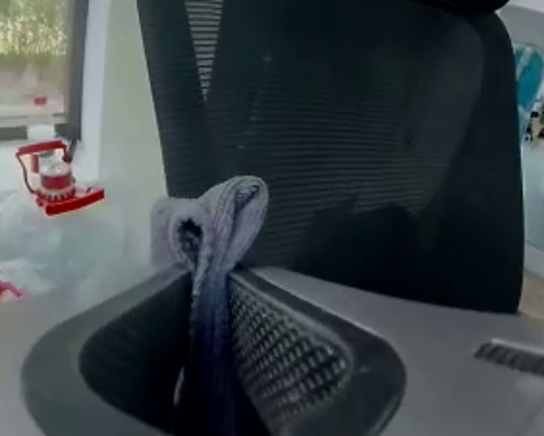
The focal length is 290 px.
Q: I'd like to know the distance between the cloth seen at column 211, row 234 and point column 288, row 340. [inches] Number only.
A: 1.7
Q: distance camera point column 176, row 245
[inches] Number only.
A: 4.2
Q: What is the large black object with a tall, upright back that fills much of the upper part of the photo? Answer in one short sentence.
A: It is an office chair.
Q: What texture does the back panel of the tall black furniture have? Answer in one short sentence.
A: It has a fine mesh texture with thin horizontal lines.
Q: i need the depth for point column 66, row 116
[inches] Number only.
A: 29.7
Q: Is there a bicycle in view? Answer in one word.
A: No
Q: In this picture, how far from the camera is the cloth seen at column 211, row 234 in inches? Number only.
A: 4.2
